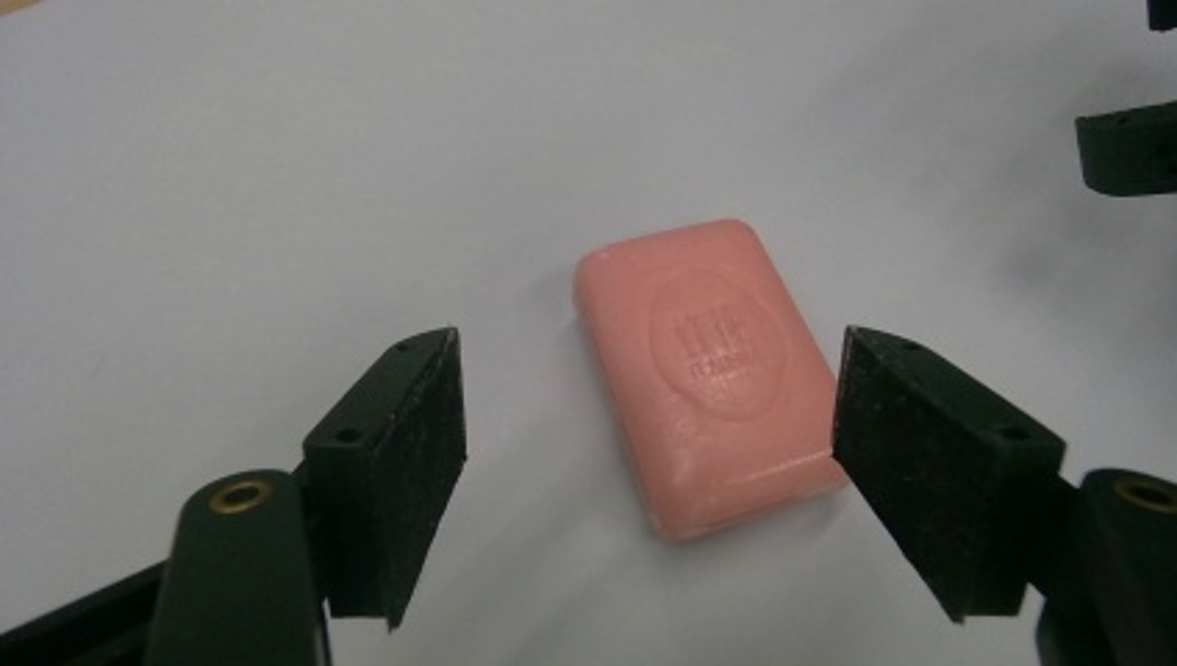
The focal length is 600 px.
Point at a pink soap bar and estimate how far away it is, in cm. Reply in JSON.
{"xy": [717, 370], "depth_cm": 14.4}
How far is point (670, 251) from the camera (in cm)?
16.2
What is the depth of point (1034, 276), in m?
0.191
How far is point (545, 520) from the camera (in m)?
0.153
